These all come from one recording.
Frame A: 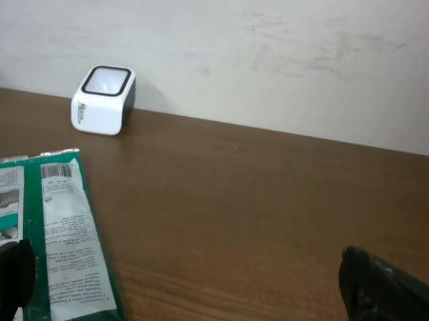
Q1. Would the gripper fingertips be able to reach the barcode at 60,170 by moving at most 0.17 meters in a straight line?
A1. no

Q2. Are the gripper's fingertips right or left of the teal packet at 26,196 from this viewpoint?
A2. right

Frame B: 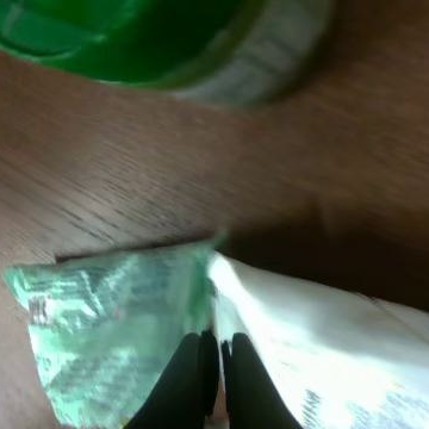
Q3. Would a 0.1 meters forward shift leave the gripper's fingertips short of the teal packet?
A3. no

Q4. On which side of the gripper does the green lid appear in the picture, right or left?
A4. left

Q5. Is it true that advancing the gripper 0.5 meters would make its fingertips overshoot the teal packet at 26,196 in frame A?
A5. yes

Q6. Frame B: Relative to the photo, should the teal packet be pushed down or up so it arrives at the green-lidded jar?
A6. up

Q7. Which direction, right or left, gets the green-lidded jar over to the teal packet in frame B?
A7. left

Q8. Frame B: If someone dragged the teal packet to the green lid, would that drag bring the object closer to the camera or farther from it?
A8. closer

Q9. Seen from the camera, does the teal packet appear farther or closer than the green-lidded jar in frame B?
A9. farther

